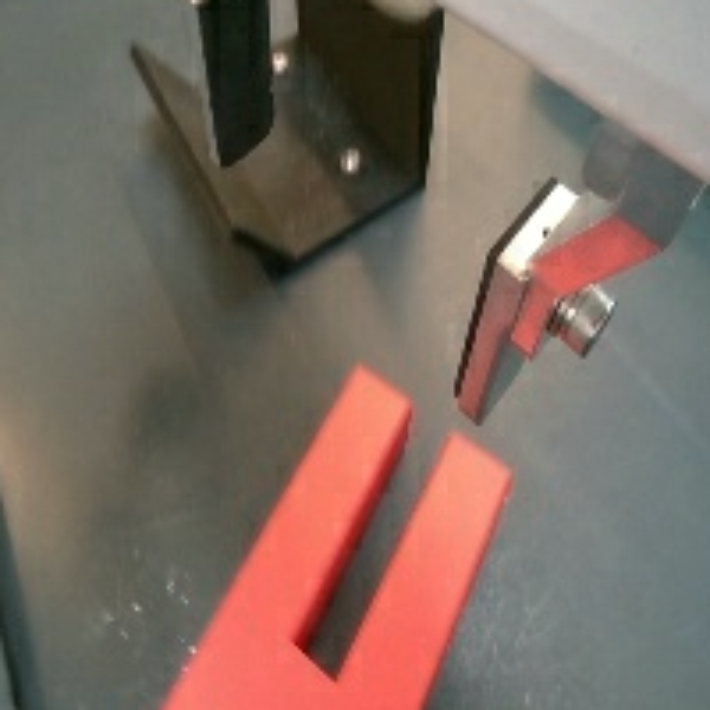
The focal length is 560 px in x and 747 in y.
[INFO] lens-to-spot at <62, 520> distance: 206 mm
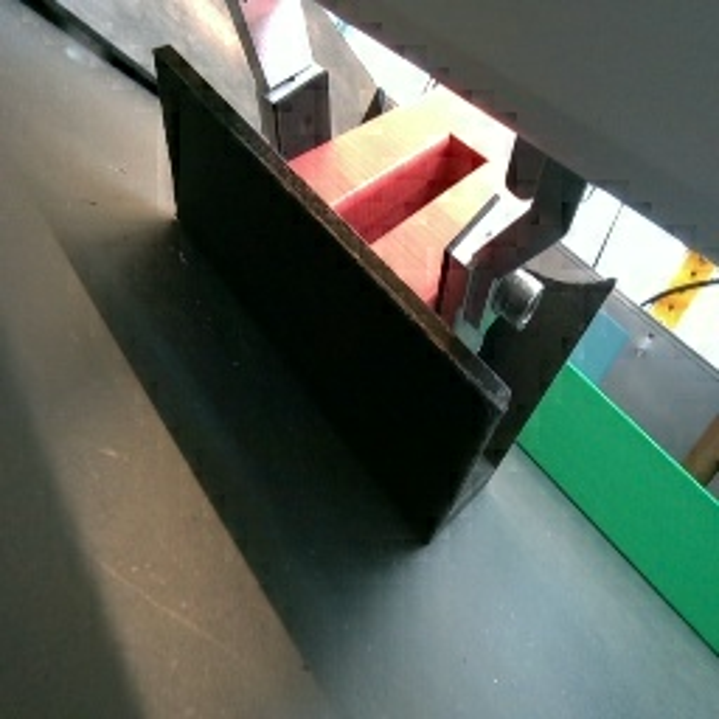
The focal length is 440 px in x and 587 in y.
[INFO] lens-to-spot at <537, 167> distance: 93 mm
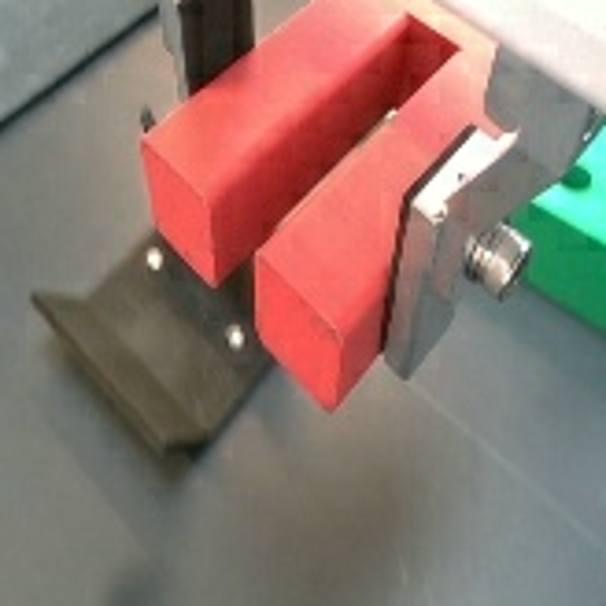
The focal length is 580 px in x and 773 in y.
[INFO] lens-to-spot at <493, 49> distance: 154 mm
